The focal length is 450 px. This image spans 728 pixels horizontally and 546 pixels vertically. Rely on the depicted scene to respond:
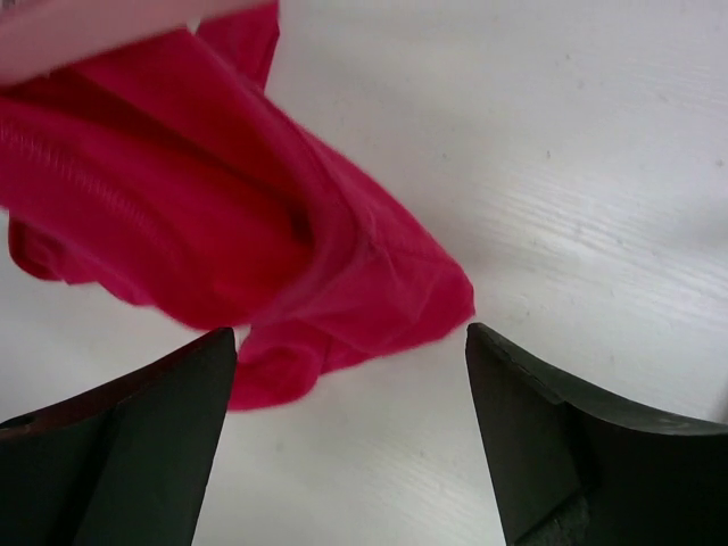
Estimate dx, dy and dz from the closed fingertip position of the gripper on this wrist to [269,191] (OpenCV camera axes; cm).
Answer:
(-2.8, -4.8, 0.5)

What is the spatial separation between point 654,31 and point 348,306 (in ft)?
0.762

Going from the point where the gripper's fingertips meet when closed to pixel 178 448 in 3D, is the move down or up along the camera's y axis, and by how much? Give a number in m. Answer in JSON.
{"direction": "down", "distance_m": 0.021}

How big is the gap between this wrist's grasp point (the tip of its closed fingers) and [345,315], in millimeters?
73

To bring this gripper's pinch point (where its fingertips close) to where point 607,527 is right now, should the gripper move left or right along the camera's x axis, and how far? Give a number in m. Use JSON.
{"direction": "right", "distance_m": 0.041}

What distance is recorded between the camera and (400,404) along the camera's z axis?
10.89 inches

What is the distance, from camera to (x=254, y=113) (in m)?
0.137

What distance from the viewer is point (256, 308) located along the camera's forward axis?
173mm

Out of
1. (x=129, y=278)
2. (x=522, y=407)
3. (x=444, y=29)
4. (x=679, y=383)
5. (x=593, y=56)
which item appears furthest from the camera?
(x=444, y=29)

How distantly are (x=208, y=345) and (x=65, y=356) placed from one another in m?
0.299

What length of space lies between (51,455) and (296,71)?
297 mm

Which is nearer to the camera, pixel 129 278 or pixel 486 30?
pixel 129 278

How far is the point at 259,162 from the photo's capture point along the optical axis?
5.79 inches

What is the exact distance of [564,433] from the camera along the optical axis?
0.074 metres

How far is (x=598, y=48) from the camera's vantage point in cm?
25.7

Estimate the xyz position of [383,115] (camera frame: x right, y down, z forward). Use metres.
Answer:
(0.011, -0.104, 0.290)

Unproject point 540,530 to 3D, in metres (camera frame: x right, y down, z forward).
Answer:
(0.034, 0.049, 0.086)

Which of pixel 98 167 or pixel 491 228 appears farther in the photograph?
pixel 491 228

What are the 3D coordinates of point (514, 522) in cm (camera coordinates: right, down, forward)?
(3.4, 5.6, 10.1)

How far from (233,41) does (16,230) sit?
220mm

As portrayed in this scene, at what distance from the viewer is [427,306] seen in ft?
0.790

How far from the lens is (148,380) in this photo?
97 mm

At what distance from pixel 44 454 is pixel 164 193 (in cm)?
9.9

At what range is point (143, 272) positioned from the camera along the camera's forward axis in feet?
0.489

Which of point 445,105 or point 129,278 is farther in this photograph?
point 445,105

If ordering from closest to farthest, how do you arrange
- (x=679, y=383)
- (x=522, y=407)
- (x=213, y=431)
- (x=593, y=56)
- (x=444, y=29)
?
(x=522, y=407) → (x=213, y=431) → (x=679, y=383) → (x=593, y=56) → (x=444, y=29)

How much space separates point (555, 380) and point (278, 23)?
1.030ft
